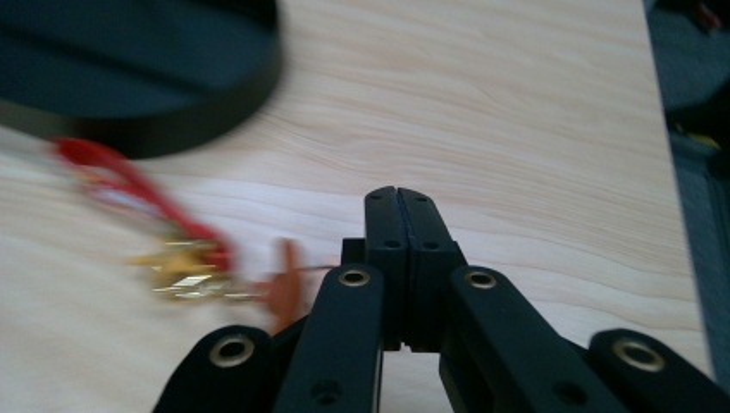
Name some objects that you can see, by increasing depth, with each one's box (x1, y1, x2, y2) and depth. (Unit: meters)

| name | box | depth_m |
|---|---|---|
| gold star keychain | [127, 237, 231, 299] | 0.158 |
| red strap | [53, 138, 231, 272] | 0.178 |
| black round tray | [0, 0, 282, 158] | 0.218 |

